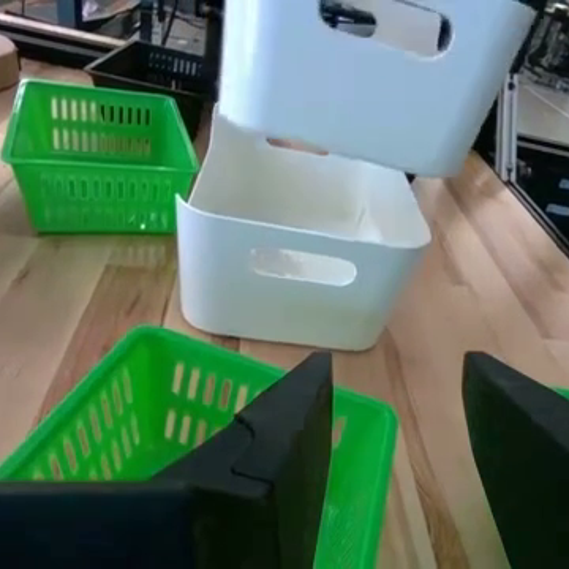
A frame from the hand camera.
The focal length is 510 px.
How much do the fingers need to go left or right to get in line with the white basket at (362, 71)?

9 millimetres left, roughly.

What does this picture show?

A gripper's dark fingers are in front of green slotted baskets and two white bins, one above the other, on a wooden surface.

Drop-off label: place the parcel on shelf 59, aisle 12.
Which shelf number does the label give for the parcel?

Shelf 59

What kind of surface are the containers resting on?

A wooden tabletop

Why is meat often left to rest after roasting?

Resting helps the meat hold on to its juices when it is sliced.

